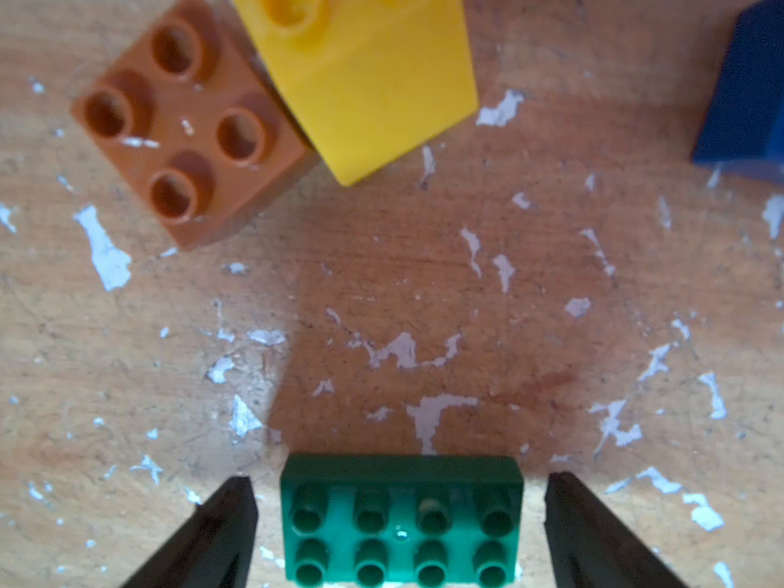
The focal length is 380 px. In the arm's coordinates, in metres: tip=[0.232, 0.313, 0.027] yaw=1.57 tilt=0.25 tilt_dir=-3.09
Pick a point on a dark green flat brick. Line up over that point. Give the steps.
Dark green flat brick: pixel (402, 527)
Spot straight below the gripper: (402, 490)
Gap right in the image ≈ 0.000 m
Gap up in the image ≈ -0.010 m
Image right, in the arm's axes = (cos(yaw), sin(yaw)) = (cos(1.57), sin(1.57)) = (0.001, 1.000)
Image up, in the arm's axes = (-sin(yaw), cos(yaw)) = (-1.000, 0.001)
Move = gap right * image right + gap up * image up = 0.000 * (0.001, 1.000) + (-0.010) * (-1.000, 0.001) = (0.010, 0.000) m
New position = tip + move = (0.232, 0.313) + (0.010, 0.000) = (0.242, 0.313) m
Length of the move = sqrt(0.010^2 + 0.000^2) = 0.010 m
Lined up before the move (within 0.02 m)? 0.010 < 0.02, so yes
